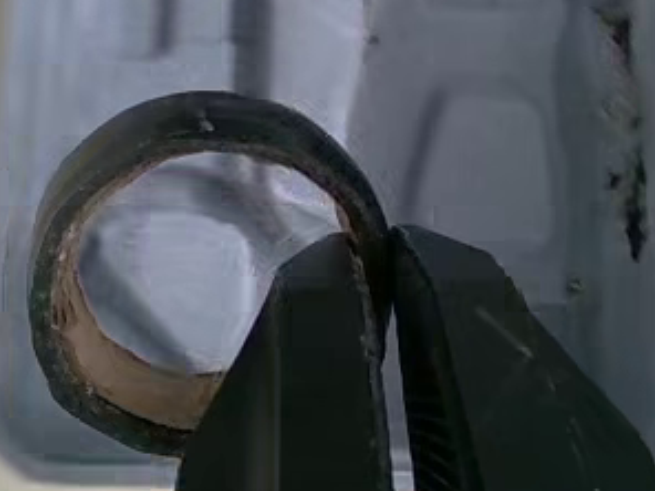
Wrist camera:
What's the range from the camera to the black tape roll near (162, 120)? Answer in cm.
9 cm.

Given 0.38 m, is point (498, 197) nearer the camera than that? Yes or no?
Yes.

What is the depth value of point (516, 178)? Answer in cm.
17 cm.

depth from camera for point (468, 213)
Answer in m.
0.16 m.

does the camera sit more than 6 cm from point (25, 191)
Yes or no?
Yes.

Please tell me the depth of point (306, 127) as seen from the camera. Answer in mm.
91 mm.

